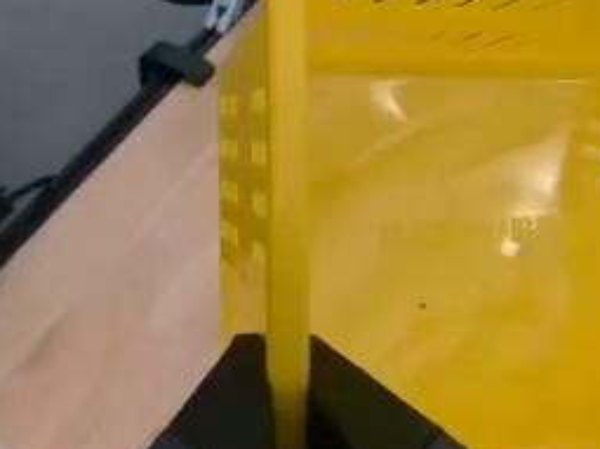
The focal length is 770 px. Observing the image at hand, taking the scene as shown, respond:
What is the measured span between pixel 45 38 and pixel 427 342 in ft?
6.055

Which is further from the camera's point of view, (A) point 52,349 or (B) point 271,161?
(A) point 52,349

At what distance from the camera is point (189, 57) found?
0.616 meters

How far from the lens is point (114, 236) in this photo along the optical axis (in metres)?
0.508

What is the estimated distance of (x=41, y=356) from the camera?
44.7 cm

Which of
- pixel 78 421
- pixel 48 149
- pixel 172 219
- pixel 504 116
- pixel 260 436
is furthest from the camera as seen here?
pixel 48 149

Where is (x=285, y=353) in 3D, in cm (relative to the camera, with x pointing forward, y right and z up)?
(9.0, -0.2, -1.5)

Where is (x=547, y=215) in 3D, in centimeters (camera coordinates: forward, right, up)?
(21.6, 6.6, 0.2)

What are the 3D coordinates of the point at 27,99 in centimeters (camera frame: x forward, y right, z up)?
(170.5, -63.5, 28.9)

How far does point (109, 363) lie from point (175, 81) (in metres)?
0.256

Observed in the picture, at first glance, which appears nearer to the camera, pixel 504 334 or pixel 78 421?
pixel 504 334

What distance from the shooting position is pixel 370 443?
2.84 inches

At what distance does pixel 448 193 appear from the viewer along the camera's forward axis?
0.668ft

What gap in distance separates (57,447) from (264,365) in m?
0.364

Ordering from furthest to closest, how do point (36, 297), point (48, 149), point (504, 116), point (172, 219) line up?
point (48, 149), point (172, 219), point (36, 297), point (504, 116)

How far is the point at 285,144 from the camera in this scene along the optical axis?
89mm

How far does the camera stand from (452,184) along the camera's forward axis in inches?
8.02

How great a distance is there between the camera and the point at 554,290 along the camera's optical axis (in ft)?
0.715

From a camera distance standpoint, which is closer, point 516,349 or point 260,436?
point 260,436

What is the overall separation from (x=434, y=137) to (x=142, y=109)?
423mm

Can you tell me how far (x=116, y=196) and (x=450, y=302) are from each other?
0.368 metres

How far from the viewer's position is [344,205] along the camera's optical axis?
191mm

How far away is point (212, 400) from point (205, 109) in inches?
20.73
